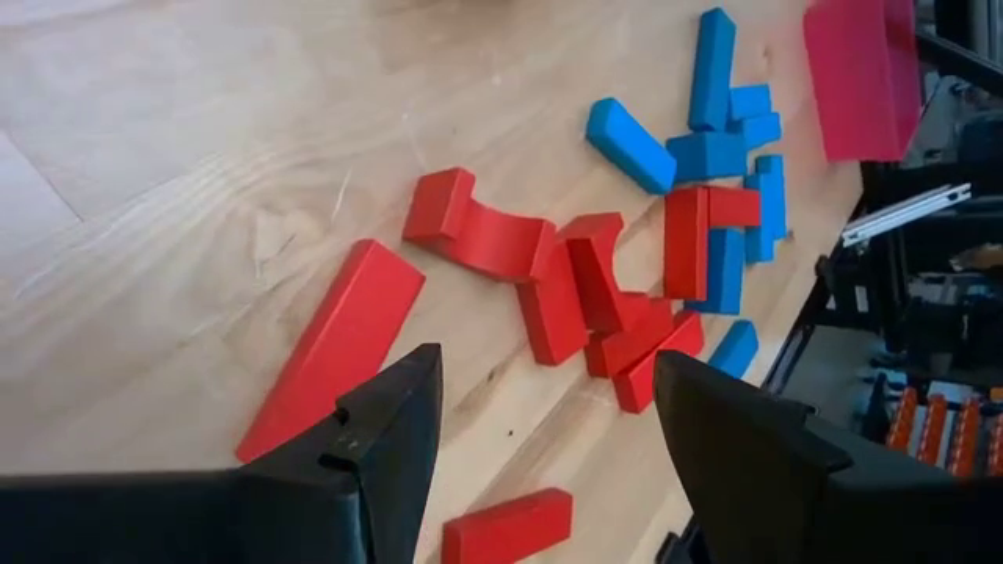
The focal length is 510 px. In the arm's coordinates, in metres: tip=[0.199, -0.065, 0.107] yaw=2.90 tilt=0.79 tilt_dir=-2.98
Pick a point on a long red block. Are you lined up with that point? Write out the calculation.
Long red block: pixel (339, 345)
Where the gripper would land if it went straight down: (335, 325)
Gap right in the image: about 0.001 m
Gap up in the image: about -0.008 m
Image right, in the arm's axes = (cos(yaw), sin(yaw)) = (cos(2.90), sin(2.90)) = (-0.971, 0.239)
Image up, in the arm's axes = (-sin(yaw), cos(yaw)) = (-0.239, -0.971)
Move = gap right * image right + gap up * image up = 0.001 * (-0.971, 0.239) + (-0.008) * (-0.239, -0.971) = (0.001, 0.008) m
Target = tip + move = (0.199, -0.065) + (0.001, 0.008) = (0.200, -0.057) m
Distance to move = sqrt(0.001^2 + 0.008^2) = 0.008 m
Lined up (within 0.02 m)? 0.008 < 0.02, so yes
